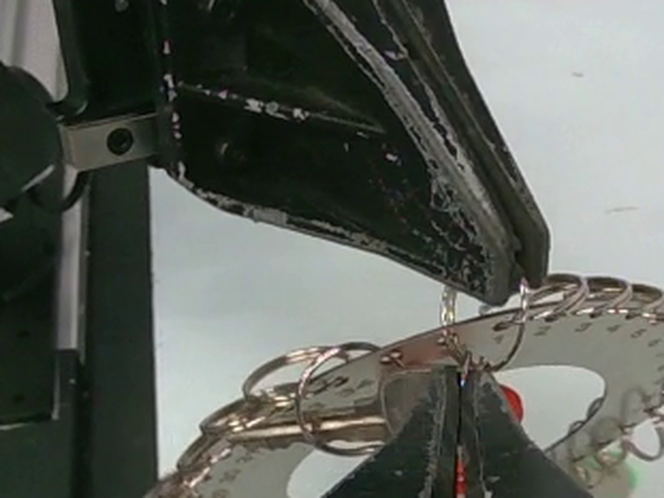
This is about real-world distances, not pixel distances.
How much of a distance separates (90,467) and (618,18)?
0.545 metres

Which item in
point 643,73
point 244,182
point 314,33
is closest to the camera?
point 314,33

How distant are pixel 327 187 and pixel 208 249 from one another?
0.362 meters

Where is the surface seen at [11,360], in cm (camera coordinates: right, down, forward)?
(-16.7, 6.0, 47.1)

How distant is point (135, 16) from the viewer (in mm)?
196

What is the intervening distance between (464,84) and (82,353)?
376 millimetres

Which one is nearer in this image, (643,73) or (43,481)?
(43,481)

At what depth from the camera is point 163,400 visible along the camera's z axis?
471mm

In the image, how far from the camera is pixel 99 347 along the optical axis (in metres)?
0.491

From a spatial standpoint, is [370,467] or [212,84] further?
[212,84]

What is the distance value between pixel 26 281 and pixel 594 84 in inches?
17.03

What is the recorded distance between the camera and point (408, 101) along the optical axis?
15.5 cm

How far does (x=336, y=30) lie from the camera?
0.524 feet

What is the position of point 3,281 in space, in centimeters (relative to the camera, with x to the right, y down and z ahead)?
(-17.6, 1.8, 48.5)

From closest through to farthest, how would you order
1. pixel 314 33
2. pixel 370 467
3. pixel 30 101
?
1. pixel 370 467
2. pixel 314 33
3. pixel 30 101

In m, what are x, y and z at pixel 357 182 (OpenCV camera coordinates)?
(0.006, -0.013, 0.172)

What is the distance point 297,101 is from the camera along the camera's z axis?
0.583 ft

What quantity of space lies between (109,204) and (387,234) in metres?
0.410

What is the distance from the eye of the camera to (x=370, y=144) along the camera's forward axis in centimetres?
16.6

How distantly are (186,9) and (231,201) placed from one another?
41 millimetres

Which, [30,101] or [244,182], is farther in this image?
[30,101]

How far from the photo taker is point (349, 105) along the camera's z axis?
0.168m

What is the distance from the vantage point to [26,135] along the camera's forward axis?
42.1 cm
